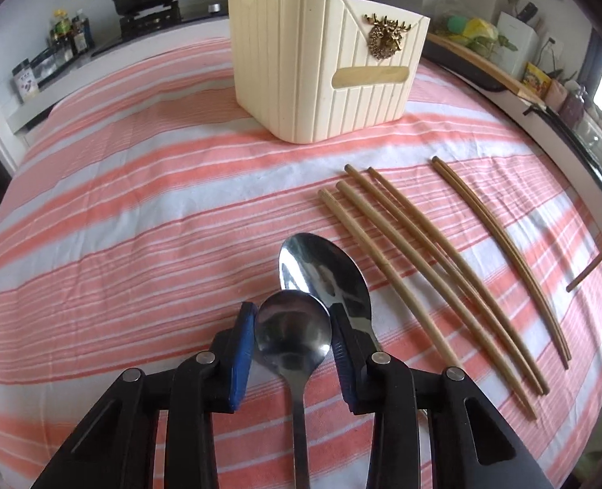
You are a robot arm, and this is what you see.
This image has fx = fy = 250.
Could you work out the distance between the spot at 275,461 and the spot at 314,184?
[A] 371 millimetres
[B] 169 millimetres
[C] 35 millimetres
[D] 77 millimetres
-> [B] 169 millimetres
What distance separates the spot at 502,268 from the camera?
[A] 45 millimetres
[B] 83 millimetres
[C] 25 millimetres
[D] 150 millimetres
-> [D] 150 millimetres
Depth check: which is nearer the camera, the spot at 314,184 or the spot at 324,394?
[A] the spot at 324,394
[B] the spot at 314,184
-> [A] the spot at 324,394
am i right that the spot at 431,104 is further from camera than the spot at 158,140
[A] No
[B] Yes
-> [B] Yes
depth from camera for the spot at 91,310
[A] 111 millimetres
[B] 70 millimetres
-> [A] 111 millimetres
Distance of the spot at 158,140 relative to the spot at 431,104?
[A] 70 millimetres
[B] 32 millimetres
[C] 153 millimetres
[D] 332 millimetres
-> [D] 332 millimetres
